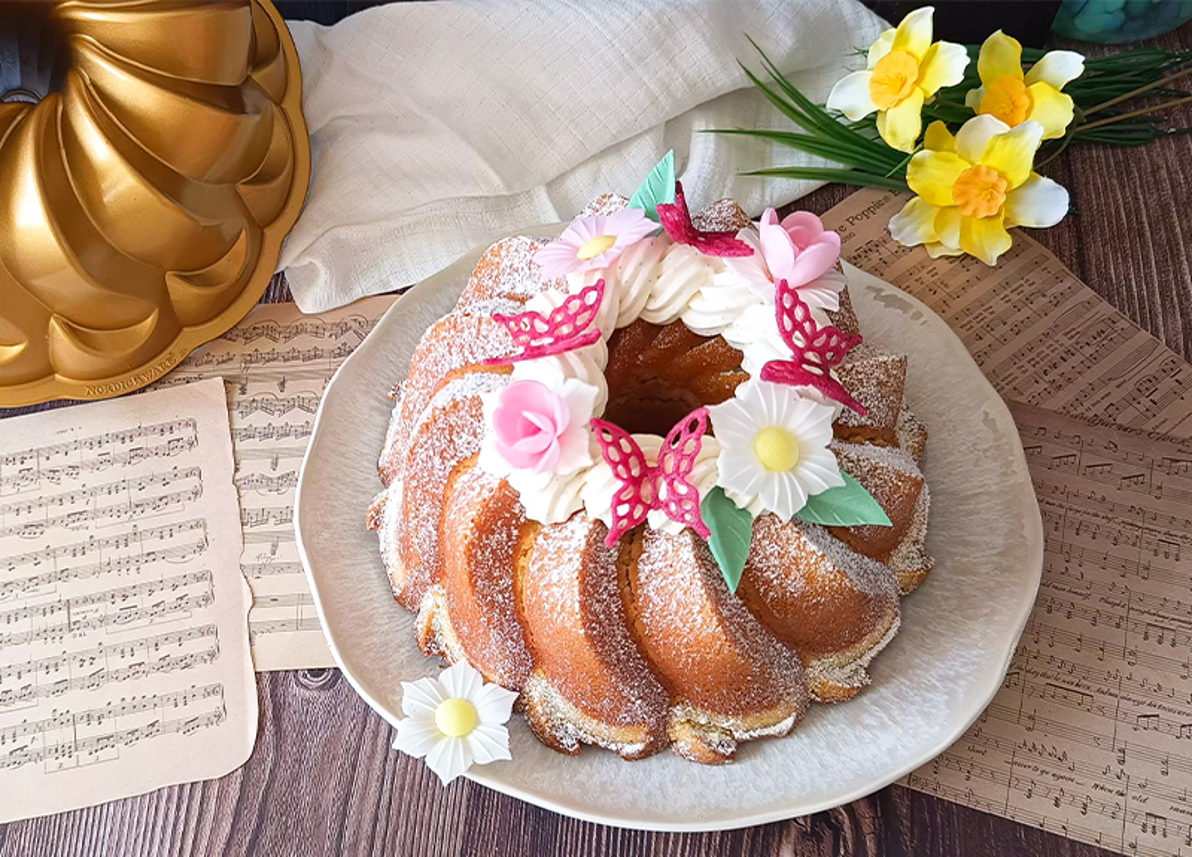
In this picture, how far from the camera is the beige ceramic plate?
Around 62.5 centimeters.
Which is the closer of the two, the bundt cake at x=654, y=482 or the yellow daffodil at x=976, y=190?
The bundt cake.
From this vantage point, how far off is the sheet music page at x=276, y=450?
Around 75.4 centimeters.
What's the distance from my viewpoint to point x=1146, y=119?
Around 84.8 centimeters.
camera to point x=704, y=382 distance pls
Around 65.5 centimeters.
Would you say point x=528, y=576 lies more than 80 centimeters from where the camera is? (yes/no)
No.
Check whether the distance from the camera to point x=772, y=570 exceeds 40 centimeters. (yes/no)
Yes.
